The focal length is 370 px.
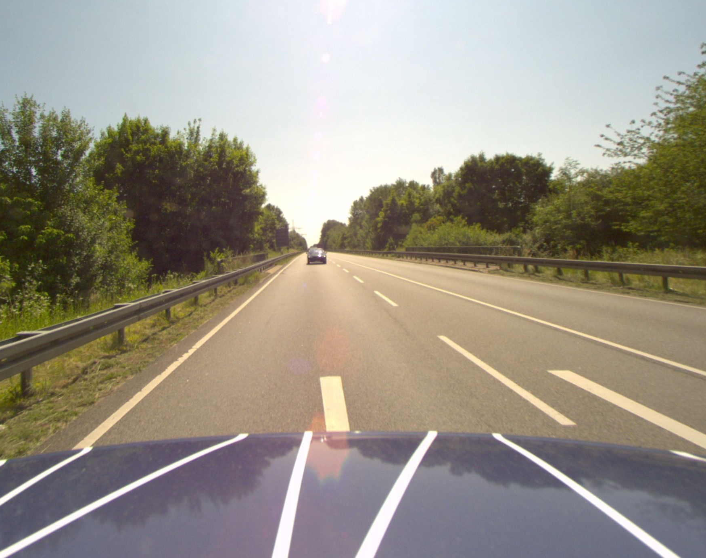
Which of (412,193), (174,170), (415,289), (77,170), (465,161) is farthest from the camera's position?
(412,193)

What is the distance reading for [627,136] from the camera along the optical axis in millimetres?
18566

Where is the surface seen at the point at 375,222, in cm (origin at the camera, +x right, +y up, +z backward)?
(339, 948, -6196)

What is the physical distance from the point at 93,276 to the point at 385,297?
322 inches

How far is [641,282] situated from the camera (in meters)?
13.5

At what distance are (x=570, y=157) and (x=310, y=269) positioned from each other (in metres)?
15.8

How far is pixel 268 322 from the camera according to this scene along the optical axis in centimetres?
815

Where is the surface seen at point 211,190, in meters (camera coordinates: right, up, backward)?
(-12.76, 7.90, -30.91)

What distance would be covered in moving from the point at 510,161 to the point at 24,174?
48.1 m

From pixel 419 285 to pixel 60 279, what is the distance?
1144 cm

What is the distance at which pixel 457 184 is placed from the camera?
4830 cm

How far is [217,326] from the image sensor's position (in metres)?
7.79

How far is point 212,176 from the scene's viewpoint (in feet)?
101

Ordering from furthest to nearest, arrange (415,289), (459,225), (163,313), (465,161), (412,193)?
(412,193)
(465,161)
(459,225)
(415,289)
(163,313)

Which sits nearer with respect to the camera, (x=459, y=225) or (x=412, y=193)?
(x=459, y=225)

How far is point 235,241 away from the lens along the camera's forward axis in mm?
32306

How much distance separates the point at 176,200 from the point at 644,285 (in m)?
26.6

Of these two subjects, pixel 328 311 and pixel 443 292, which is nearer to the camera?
pixel 328 311

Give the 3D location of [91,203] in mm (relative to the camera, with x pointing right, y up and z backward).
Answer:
(-8652, 2469, -10970)

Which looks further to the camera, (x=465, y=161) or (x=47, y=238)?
(x=465, y=161)

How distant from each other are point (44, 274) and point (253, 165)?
25332 mm

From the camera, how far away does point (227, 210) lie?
28.0m

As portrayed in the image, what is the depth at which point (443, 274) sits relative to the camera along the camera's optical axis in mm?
18643
